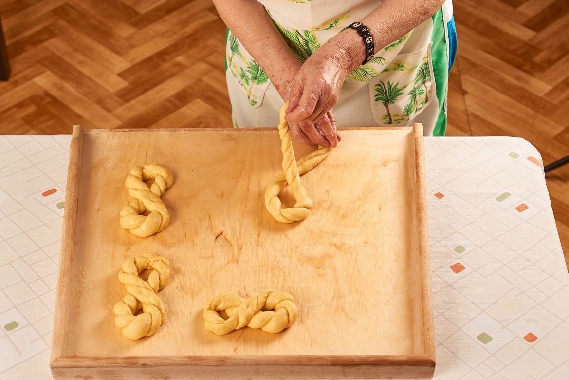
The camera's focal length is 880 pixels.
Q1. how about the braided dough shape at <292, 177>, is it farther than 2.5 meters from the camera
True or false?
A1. false

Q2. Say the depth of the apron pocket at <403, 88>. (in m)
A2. 1.413 meters

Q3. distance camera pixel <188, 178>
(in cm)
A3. 130.7 centimeters

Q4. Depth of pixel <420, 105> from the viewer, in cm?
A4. 145.6 centimeters

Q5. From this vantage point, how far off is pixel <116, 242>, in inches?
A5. 48.5 inches

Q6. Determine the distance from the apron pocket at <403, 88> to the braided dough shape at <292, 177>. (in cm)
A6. 26.9 centimeters

